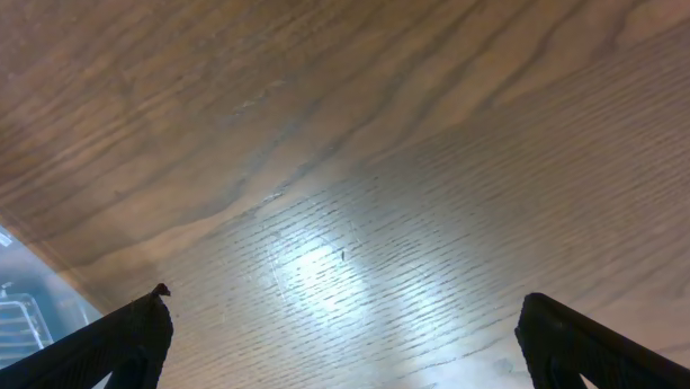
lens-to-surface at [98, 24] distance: 0.19 m
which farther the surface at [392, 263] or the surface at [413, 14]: the surface at [392, 263]
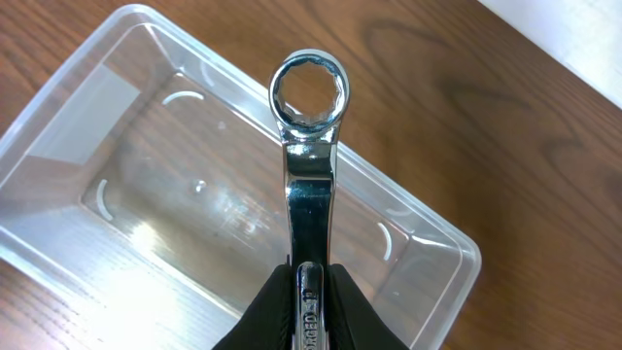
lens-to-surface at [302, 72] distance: 0.33 m
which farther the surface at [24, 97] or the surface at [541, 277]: the surface at [541, 277]
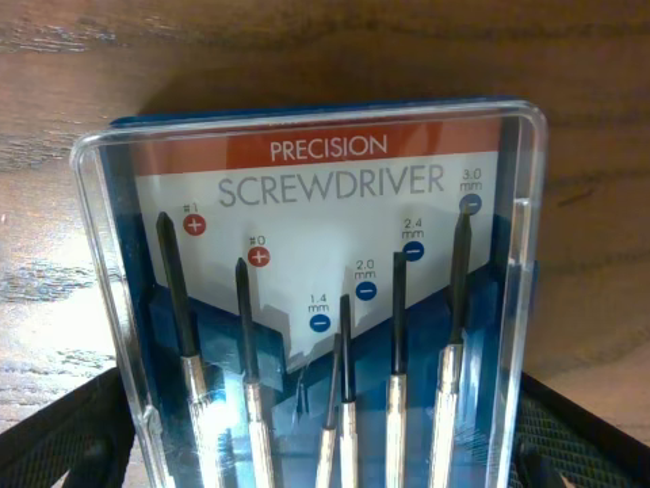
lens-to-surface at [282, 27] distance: 0.07 m
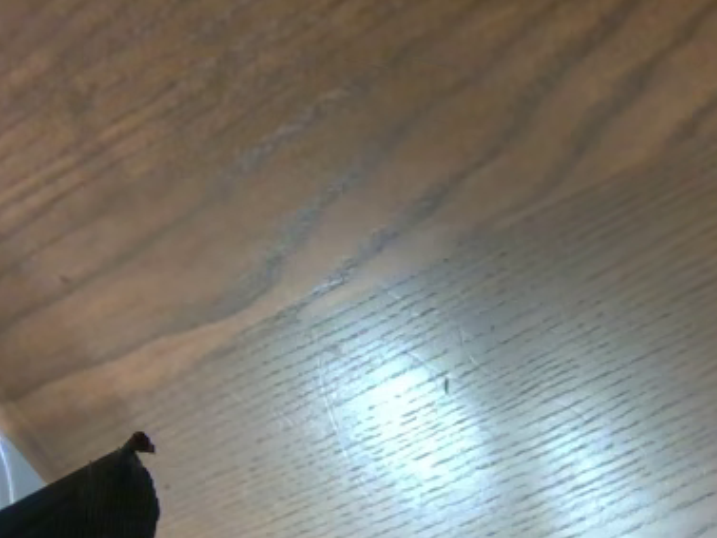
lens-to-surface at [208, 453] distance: 0.26 m
